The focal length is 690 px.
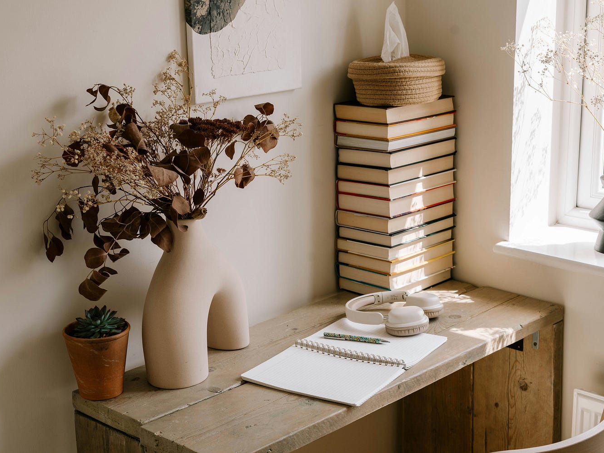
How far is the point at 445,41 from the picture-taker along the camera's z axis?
1.83 meters

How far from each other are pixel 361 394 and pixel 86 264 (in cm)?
57

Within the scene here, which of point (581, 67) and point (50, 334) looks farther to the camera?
point (581, 67)

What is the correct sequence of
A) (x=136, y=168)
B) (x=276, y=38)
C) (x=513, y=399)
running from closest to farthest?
1. (x=136, y=168)
2. (x=276, y=38)
3. (x=513, y=399)

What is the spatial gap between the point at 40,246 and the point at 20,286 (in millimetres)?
81

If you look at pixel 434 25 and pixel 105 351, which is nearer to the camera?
pixel 105 351

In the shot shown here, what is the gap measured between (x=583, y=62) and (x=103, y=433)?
53.2 inches

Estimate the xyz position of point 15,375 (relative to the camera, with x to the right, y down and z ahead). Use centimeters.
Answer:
(-54, 28, 130)

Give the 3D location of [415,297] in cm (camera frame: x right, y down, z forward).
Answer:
(27, 17, 166)

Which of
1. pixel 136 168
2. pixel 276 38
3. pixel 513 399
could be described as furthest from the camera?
pixel 513 399

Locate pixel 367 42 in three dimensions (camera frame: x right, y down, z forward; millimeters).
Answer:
(173, -484, 1828)

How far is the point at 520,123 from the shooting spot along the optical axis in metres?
1.76

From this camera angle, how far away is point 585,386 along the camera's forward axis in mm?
1749

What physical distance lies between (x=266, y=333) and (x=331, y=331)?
151 mm

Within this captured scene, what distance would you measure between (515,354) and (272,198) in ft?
2.53

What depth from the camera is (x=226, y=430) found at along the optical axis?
3.96 feet

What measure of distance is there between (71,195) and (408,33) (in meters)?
1.10

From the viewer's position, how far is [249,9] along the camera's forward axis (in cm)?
152

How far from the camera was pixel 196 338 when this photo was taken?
1.34 meters

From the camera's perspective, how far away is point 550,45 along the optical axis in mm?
1782

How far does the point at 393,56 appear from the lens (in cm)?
174

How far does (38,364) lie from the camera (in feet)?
4.39
